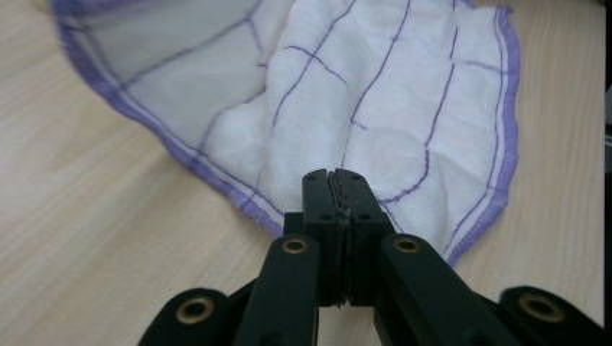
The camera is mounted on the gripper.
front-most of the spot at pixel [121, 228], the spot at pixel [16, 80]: the spot at pixel [121, 228]
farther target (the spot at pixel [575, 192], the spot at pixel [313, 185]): the spot at pixel [575, 192]
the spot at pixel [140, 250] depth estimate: 0.130 m
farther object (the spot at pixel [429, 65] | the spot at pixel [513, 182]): the spot at pixel [429, 65]
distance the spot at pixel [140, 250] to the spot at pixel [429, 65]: 0.198 m
